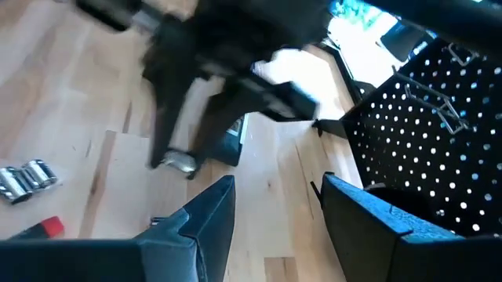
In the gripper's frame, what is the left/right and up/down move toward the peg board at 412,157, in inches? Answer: 8.4 in to the right, 3.6 in down.
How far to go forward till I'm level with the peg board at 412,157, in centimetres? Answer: 23.4 cm.
